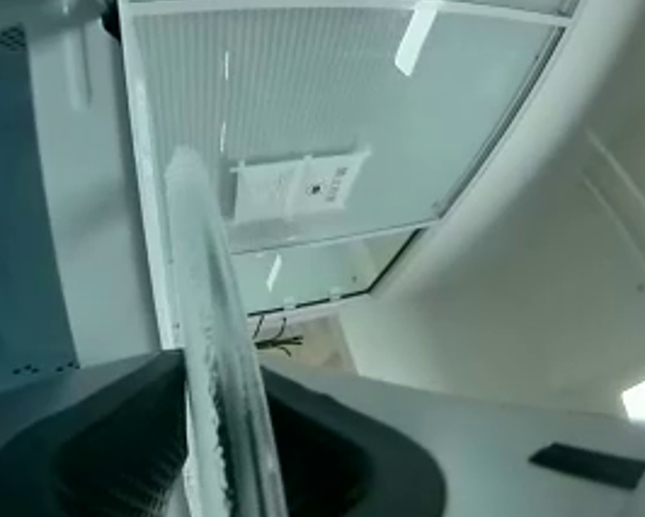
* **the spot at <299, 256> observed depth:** 1837 mm
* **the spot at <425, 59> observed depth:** 983 mm
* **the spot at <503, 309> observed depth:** 2948 mm
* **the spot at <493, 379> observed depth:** 2724 mm
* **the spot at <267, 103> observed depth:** 901 mm
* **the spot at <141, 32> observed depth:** 591 mm
